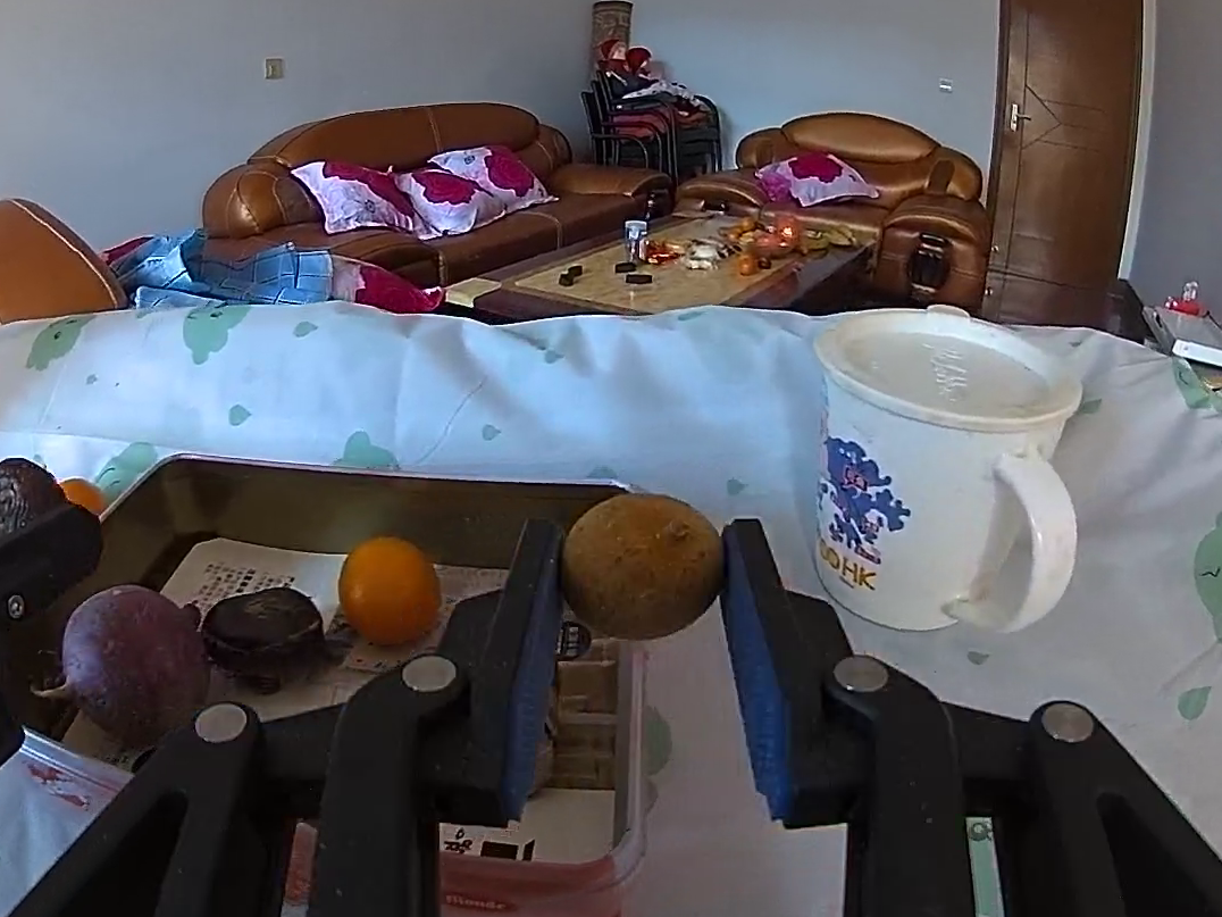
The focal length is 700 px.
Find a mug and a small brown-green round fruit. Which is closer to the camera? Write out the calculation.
Mug: at (946, 416), depth ~ 19.2 cm
Small brown-green round fruit: at (643, 559), depth ~ 10.7 cm
Comparison: 10.7 < 19.2
Closer: small brown-green round fruit
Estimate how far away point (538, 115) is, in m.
4.061
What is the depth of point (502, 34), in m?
3.649
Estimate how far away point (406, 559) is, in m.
0.221
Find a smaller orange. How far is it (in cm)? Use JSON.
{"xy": [385, 584], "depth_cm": 21.2}
